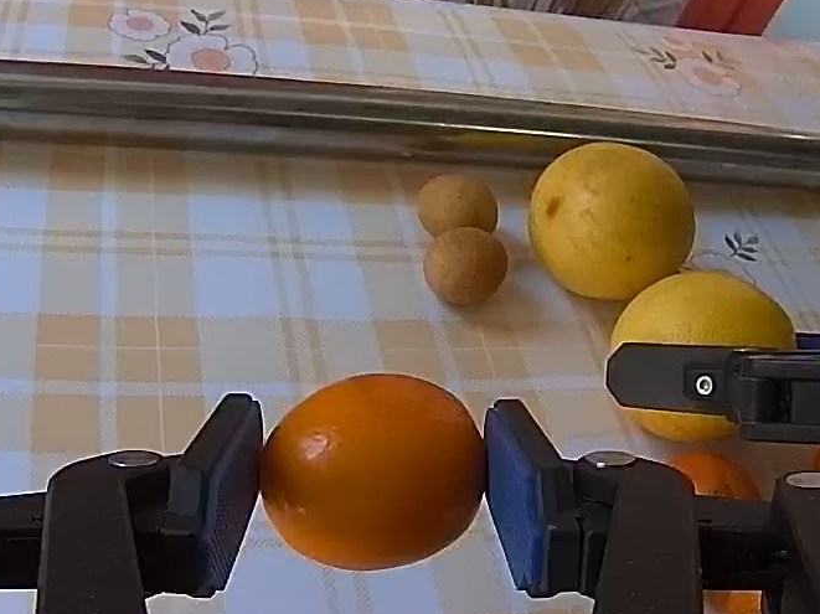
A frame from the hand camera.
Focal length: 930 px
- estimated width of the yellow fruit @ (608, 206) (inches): 2
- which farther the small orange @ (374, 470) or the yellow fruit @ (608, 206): yellow fruit
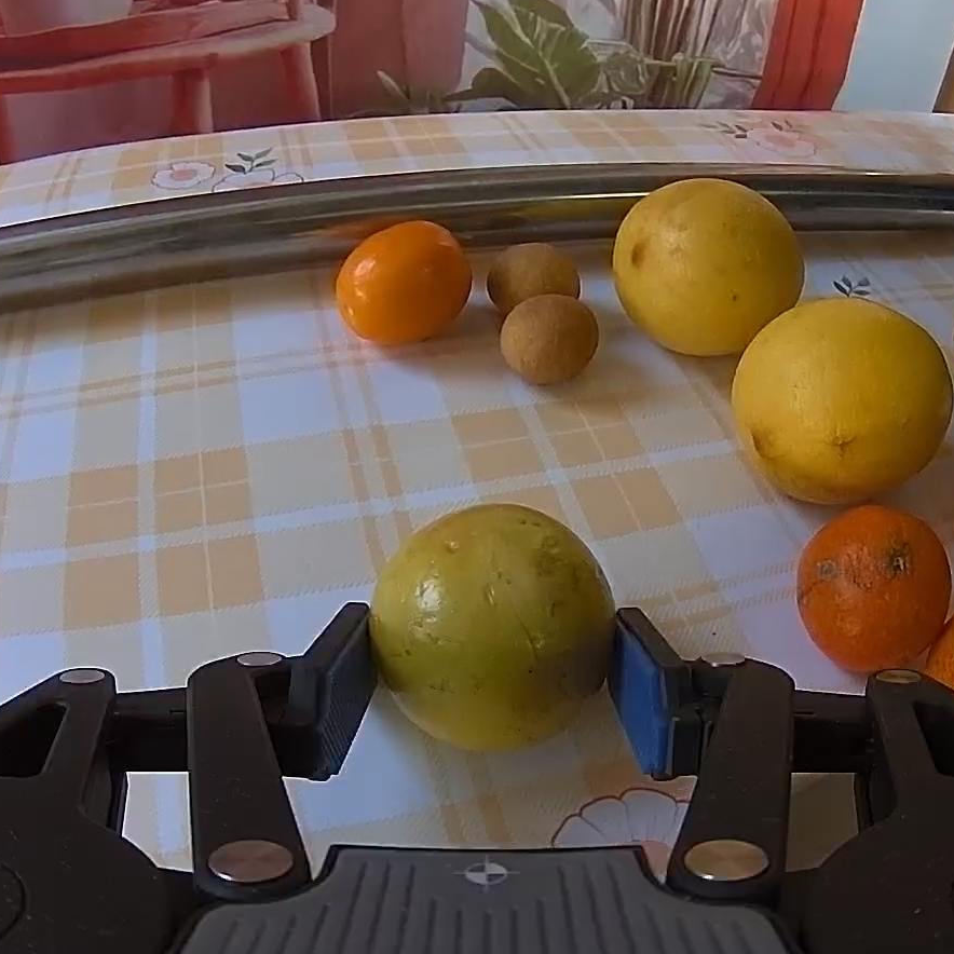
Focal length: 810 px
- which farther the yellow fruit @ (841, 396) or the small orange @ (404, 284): small orange
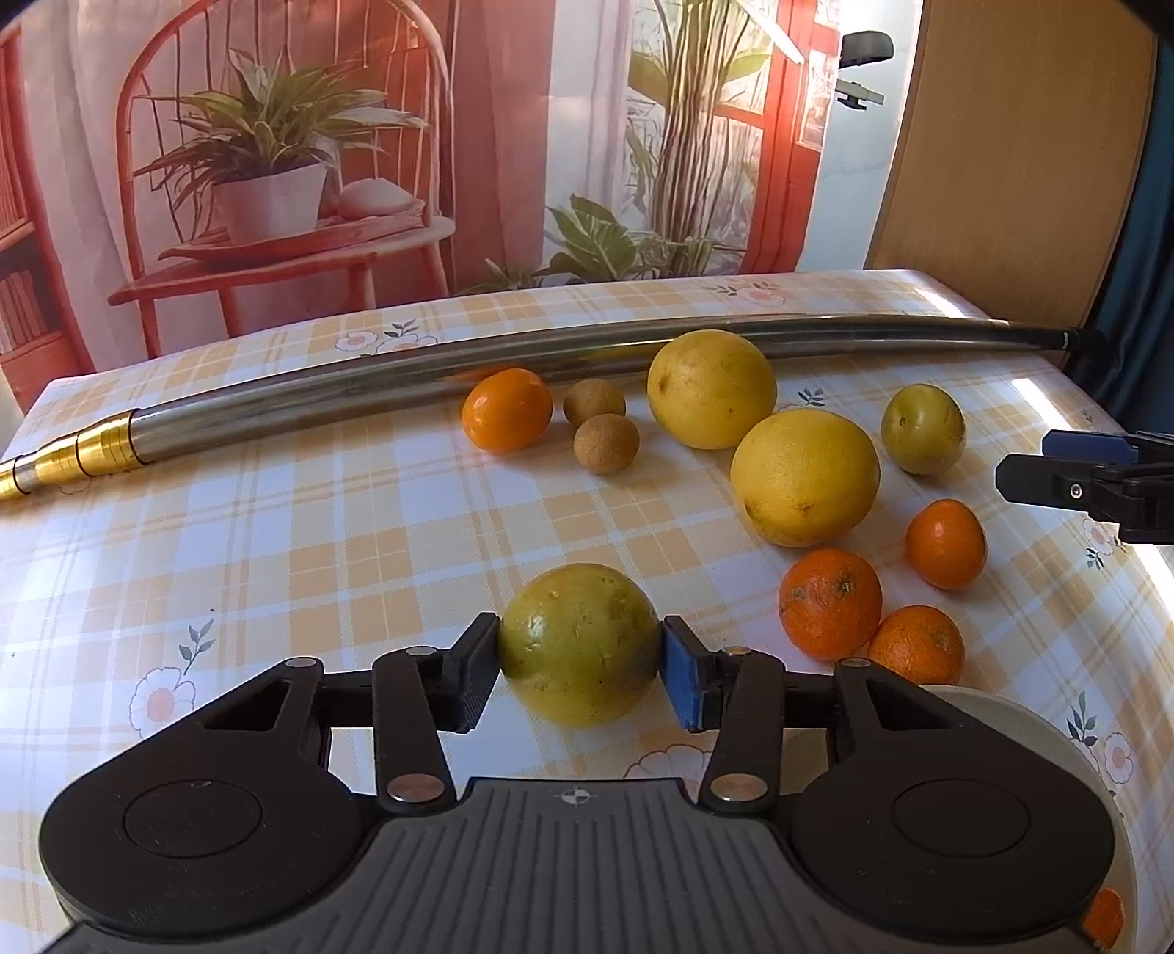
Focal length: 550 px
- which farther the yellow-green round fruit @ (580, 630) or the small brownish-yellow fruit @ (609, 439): small brownish-yellow fruit
